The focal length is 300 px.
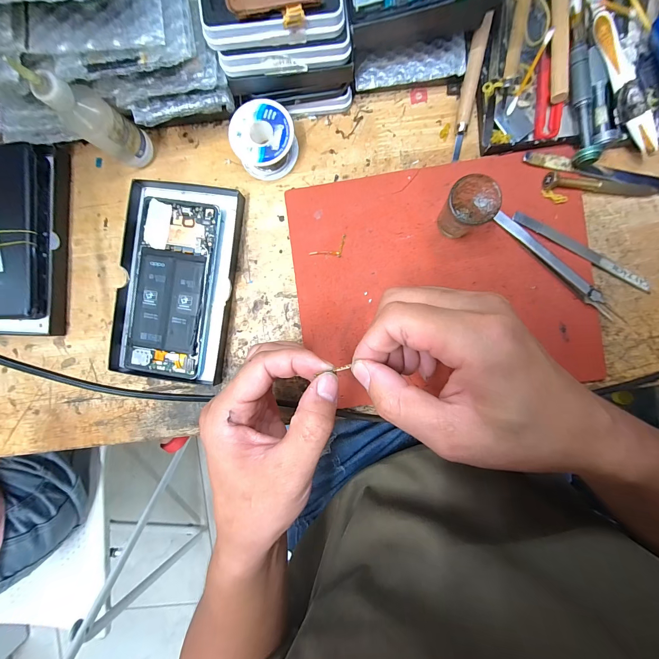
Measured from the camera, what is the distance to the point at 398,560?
0.936ft

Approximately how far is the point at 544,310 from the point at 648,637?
8.34 inches

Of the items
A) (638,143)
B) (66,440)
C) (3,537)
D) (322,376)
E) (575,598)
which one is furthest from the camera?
(3,537)

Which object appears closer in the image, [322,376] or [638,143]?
[322,376]

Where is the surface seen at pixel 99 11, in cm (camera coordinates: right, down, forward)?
(-14.4, -19.9, 19.1)

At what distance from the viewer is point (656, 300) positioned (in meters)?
0.260

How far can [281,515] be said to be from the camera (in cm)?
17.0

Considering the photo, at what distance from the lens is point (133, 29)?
19.1cm

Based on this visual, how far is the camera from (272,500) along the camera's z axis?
0.167m

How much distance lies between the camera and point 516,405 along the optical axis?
0.438ft

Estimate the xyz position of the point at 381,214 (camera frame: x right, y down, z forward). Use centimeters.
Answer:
(4.6, -10.3, 27.2)

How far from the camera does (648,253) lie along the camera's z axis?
10.23 inches

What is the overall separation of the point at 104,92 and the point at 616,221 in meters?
0.427

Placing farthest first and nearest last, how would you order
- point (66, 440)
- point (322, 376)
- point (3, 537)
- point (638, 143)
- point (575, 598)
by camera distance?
point (3, 537) > point (66, 440) > point (638, 143) > point (575, 598) > point (322, 376)

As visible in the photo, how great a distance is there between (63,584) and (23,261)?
1445 millimetres

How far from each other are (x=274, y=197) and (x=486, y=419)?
0.250 m

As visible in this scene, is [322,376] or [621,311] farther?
[621,311]

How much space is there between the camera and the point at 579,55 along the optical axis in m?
0.243

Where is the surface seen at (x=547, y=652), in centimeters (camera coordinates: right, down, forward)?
(13.2, 19.6, 18.5)

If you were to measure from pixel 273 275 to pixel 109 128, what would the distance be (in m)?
0.166

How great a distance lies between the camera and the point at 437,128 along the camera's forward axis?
0.271 meters

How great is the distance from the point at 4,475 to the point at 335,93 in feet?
2.301
